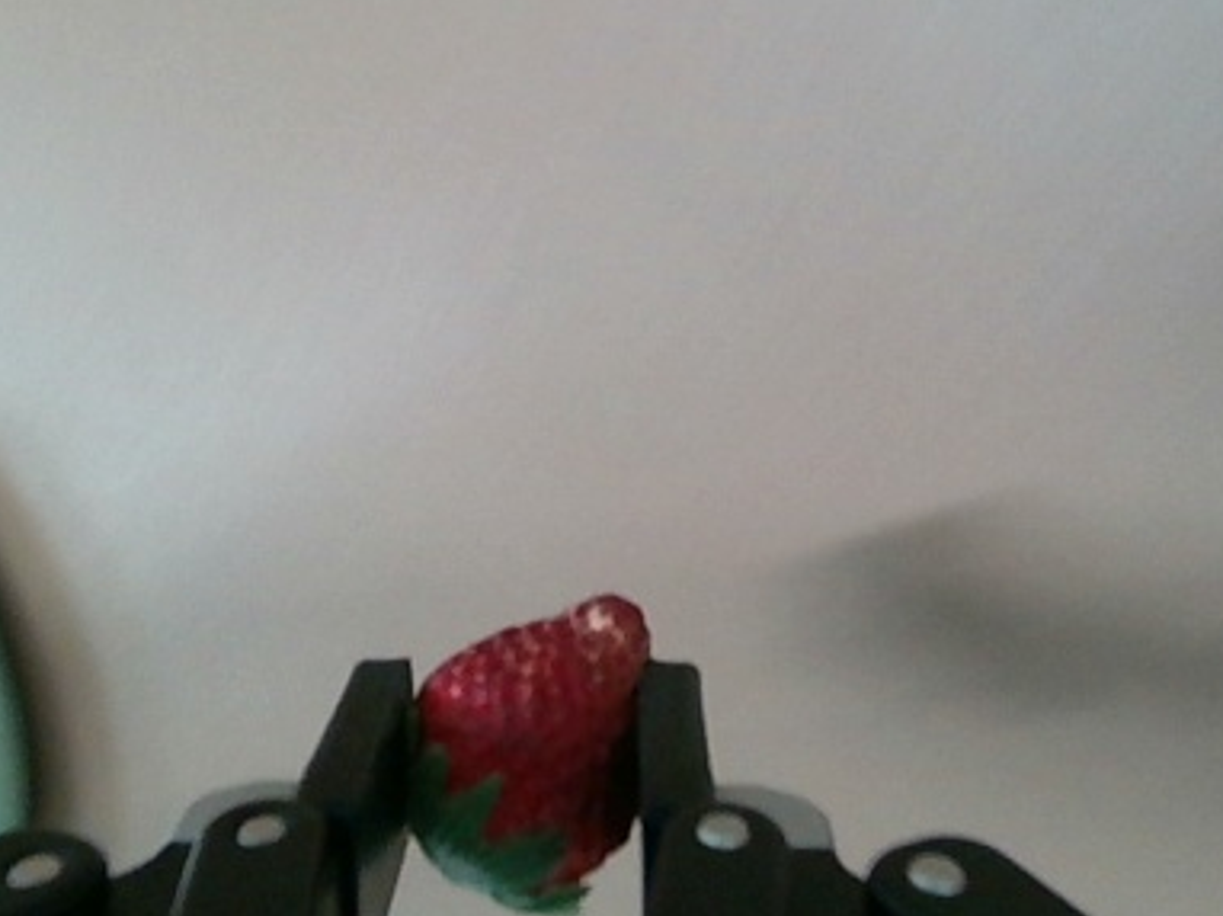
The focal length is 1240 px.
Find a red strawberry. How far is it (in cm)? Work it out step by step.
Pixel: (517, 747)
Edges: (510, 904), (538, 624)
Span in the image = √((538 − 510)² + (904 − 624)²) = 281 px
Actual span ≈ 3.2 cm
Distance = focal length × actual span ÷ span in the image = 1240 × 3.2 ÷ 281 = 14.1 cm
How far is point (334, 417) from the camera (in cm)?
29.5
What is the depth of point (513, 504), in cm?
26.6
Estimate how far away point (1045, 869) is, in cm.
20.7
